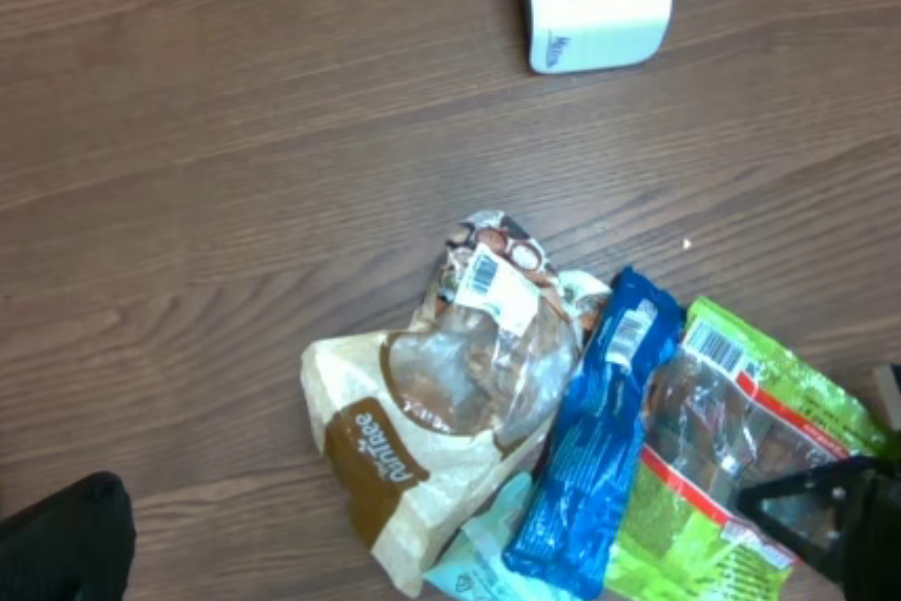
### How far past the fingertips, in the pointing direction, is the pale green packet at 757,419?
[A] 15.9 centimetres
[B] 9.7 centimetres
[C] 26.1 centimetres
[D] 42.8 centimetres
[C] 26.1 centimetres

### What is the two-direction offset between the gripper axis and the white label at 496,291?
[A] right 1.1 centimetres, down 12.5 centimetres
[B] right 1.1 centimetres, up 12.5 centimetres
[A] right 1.1 centimetres, down 12.5 centimetres

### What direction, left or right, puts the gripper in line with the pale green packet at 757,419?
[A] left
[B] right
[B] right

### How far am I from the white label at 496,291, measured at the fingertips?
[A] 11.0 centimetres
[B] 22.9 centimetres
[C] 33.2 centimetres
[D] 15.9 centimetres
[C] 33.2 centimetres

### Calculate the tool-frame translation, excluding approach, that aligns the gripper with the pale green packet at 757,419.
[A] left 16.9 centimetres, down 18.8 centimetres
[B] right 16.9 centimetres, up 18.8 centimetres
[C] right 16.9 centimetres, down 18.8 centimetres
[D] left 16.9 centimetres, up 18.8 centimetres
[C] right 16.9 centimetres, down 18.8 centimetres

